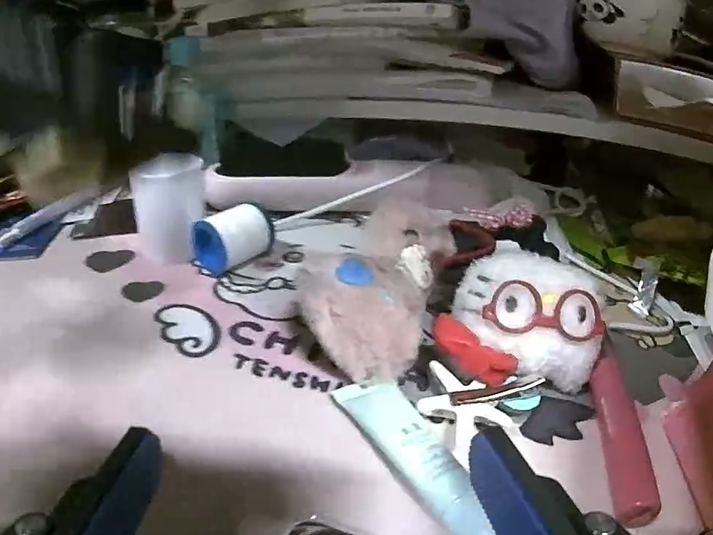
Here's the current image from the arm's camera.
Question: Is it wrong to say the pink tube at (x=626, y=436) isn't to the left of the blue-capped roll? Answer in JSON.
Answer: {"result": "no"}

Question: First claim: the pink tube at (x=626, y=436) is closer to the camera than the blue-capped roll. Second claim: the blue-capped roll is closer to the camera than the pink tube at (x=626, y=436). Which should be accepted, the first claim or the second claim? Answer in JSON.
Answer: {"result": "the first claim"}

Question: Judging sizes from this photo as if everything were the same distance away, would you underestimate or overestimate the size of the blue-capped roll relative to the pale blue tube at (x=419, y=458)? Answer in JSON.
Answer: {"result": "underestimate"}

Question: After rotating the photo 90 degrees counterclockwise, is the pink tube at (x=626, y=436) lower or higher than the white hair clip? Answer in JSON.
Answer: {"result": "higher"}

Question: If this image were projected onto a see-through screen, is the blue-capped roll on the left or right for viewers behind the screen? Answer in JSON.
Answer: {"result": "right"}

